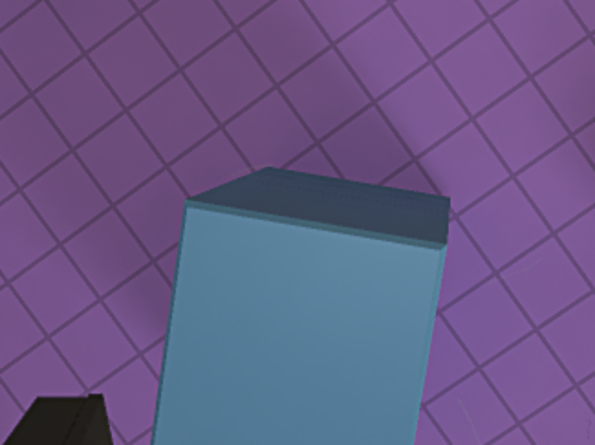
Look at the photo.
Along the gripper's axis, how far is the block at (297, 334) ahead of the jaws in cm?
3.4 centimeters
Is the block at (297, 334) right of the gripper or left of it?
Left
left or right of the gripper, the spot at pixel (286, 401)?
Left
